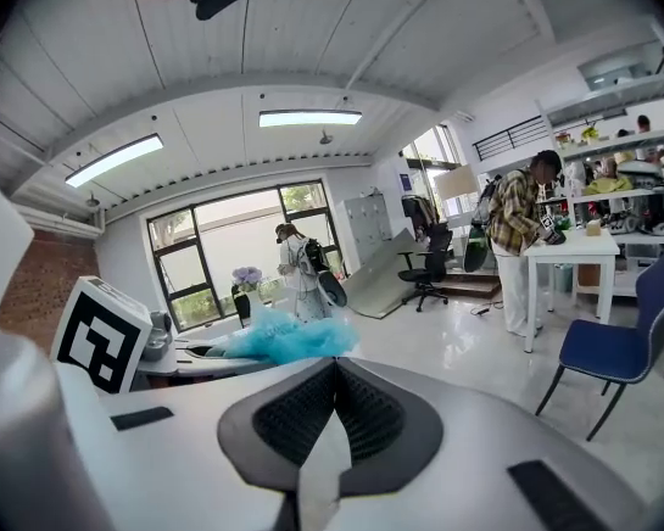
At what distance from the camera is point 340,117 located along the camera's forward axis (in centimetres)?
180.0

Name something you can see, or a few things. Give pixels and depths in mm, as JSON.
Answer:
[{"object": "teal trash", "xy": [283, 335], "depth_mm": 194}]

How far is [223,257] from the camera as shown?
123.23 inches

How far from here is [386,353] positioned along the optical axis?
1601 mm

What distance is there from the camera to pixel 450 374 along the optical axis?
3.521 ft

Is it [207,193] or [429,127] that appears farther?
[207,193]

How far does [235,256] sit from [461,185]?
16.789 feet

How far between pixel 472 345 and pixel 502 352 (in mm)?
269

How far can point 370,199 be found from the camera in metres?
3.407

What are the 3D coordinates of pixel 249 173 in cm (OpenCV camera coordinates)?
(-145.7, -161.4, 291.4)

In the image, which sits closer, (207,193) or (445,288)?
(445,288)

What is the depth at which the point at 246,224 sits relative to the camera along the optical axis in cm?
331.0

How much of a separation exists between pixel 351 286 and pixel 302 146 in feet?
8.334

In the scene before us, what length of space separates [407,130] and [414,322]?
10.363ft

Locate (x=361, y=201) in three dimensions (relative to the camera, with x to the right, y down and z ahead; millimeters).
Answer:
(542, -1201, 3330)

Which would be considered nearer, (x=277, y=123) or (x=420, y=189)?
(x=277, y=123)

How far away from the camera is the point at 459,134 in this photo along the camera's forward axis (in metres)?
5.369

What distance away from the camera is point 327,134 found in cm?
266.5
